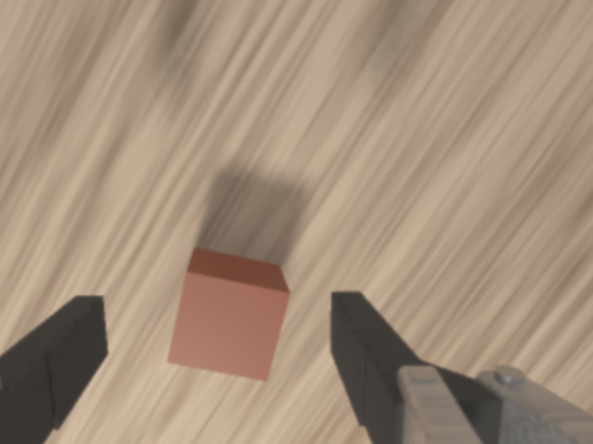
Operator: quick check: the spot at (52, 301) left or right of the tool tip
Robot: Left.
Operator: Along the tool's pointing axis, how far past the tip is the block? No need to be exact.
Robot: 3 cm.
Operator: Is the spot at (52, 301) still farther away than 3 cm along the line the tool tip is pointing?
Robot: Yes.
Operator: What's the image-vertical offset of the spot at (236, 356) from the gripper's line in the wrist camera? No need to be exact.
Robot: Down by 3 cm.
